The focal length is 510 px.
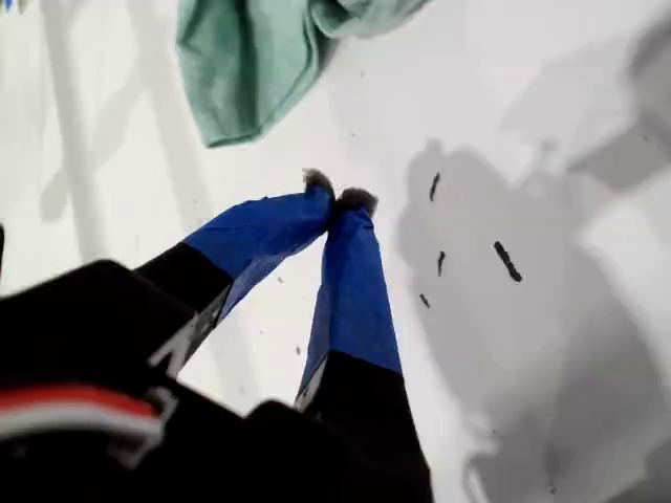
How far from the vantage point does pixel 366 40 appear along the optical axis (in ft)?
0.720

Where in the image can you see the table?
(336, 194)
